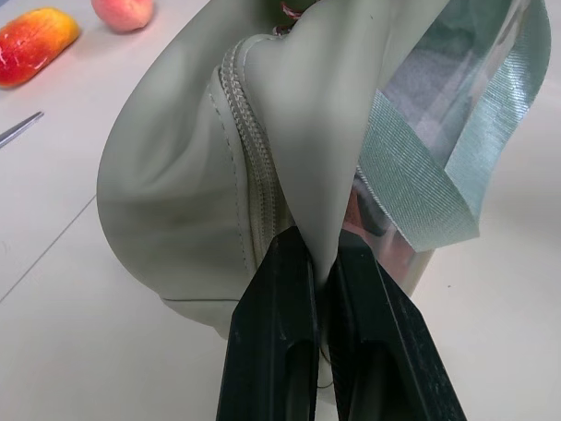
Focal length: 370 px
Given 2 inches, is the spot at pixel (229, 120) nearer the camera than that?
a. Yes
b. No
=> b. No
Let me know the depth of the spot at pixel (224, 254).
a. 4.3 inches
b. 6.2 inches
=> a. 4.3 inches
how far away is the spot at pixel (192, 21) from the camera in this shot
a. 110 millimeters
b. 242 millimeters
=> a. 110 millimeters
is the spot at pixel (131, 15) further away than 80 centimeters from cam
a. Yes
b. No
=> b. No
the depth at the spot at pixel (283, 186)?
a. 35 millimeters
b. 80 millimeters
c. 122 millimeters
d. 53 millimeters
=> b. 80 millimeters
